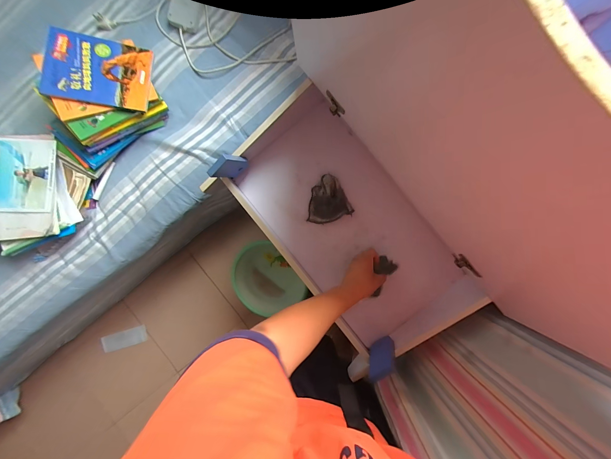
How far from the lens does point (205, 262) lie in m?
1.288

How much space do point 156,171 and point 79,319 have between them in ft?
2.318

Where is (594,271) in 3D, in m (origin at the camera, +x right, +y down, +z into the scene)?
(0.428, 0.062, 0.381)

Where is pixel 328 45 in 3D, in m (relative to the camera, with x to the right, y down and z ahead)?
(0.048, -0.378, 0.530)

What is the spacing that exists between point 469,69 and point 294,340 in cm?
57.0

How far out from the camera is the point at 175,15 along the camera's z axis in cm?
76.2

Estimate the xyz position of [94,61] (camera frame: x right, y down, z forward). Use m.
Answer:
(-0.553, -0.440, 0.675)

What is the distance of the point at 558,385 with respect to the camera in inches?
15.63

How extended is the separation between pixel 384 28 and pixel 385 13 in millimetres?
22

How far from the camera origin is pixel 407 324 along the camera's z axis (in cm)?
65.7

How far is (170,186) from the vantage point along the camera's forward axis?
0.802m

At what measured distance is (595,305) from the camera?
381 mm

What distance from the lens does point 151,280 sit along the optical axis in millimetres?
1168

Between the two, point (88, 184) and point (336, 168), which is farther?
point (88, 184)

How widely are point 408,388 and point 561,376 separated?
0.275m

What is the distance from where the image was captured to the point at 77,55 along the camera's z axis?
0.663 meters

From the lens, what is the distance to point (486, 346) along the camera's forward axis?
527 millimetres

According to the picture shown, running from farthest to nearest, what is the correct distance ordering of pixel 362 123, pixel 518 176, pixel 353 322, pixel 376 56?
pixel 353 322 > pixel 362 123 > pixel 376 56 > pixel 518 176

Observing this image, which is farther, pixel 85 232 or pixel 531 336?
pixel 85 232

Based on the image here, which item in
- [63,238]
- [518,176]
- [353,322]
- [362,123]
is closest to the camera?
[518,176]

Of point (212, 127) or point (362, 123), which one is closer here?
point (362, 123)

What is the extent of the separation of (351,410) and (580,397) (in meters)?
0.326

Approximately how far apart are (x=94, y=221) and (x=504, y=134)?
1.078m
